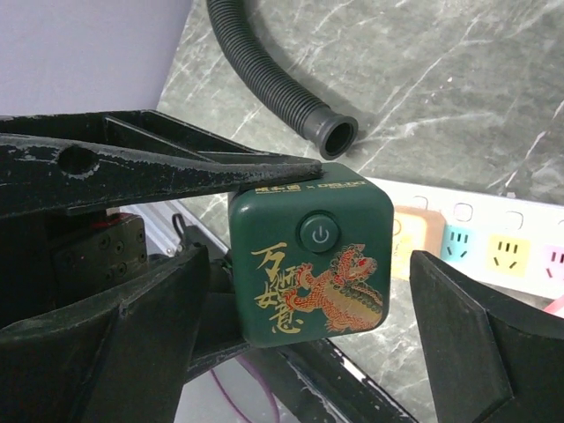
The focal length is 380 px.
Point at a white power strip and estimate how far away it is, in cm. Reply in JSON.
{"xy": [545, 233], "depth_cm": 31.7}
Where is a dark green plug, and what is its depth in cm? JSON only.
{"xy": [309, 226], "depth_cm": 12.4}
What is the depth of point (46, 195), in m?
0.095
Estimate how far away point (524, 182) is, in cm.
35.1
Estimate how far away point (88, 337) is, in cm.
7.5
